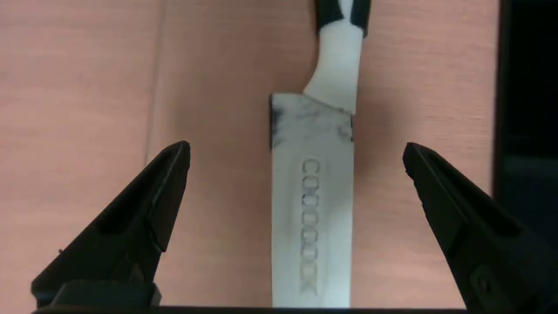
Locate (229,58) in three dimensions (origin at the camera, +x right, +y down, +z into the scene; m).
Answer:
(-0.027, -0.054, 0.161)

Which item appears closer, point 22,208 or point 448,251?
point 448,251

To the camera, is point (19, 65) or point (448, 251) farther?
point (19, 65)

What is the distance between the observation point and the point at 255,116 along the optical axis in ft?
0.521

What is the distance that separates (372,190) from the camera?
15.7cm

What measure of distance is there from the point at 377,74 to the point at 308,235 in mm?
96

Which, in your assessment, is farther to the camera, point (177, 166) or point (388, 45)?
point (388, 45)

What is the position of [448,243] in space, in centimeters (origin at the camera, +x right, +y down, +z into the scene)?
(5.4, 2.8, 9.1)

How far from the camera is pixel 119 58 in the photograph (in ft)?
0.529

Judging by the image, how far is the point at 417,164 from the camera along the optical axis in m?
0.113

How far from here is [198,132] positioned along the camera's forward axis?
0.159m

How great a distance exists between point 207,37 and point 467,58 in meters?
0.148

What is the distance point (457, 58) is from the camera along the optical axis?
16.0cm

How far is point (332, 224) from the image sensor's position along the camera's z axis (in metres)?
0.144

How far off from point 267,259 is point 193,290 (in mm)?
44

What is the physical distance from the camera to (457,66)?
160 mm

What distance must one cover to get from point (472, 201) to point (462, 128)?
8.8 cm

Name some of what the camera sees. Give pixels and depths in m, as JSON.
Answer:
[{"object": "knife", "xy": [316, 209], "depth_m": 0.145}]
